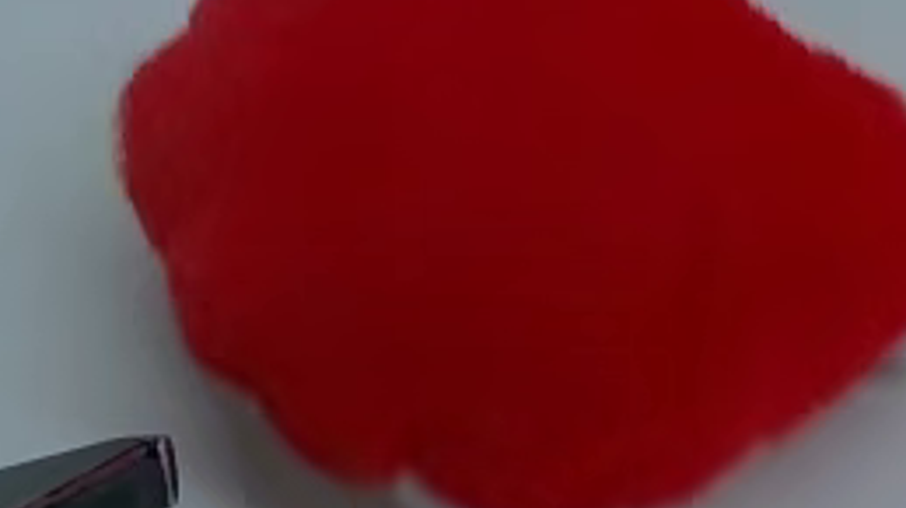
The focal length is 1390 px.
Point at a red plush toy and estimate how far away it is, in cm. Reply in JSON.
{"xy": [529, 218], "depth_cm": 12.4}
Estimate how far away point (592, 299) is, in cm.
12.3
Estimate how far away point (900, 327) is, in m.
0.140
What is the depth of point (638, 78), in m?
0.133
